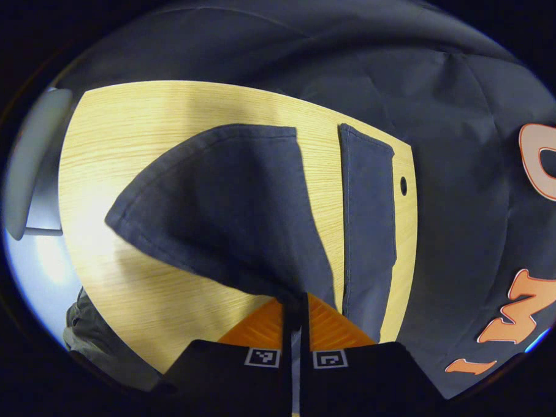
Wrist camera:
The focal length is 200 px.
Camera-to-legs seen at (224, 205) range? 18.9 centimetres
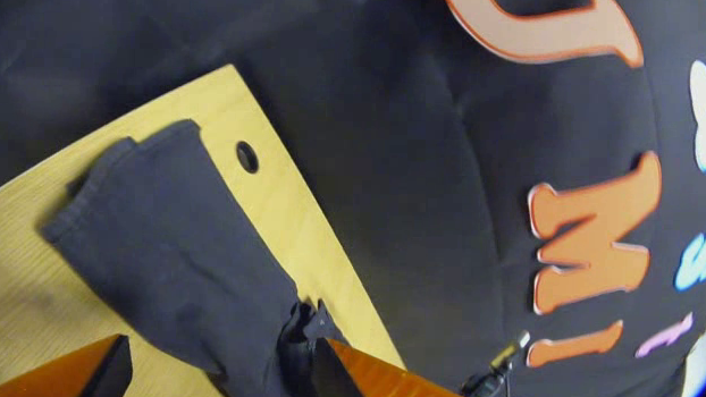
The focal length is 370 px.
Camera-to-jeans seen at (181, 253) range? 30.3 centimetres
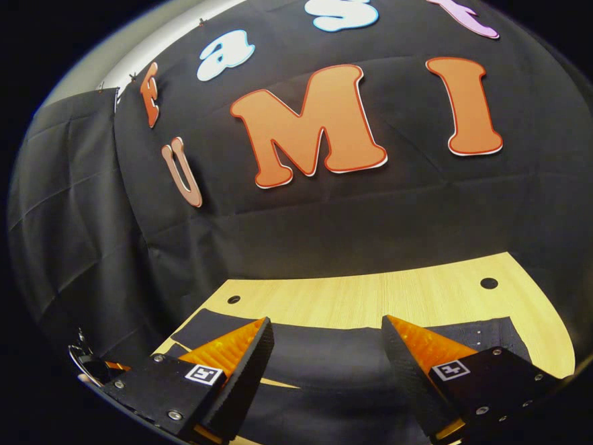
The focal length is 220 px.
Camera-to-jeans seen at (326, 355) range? 35.8 centimetres
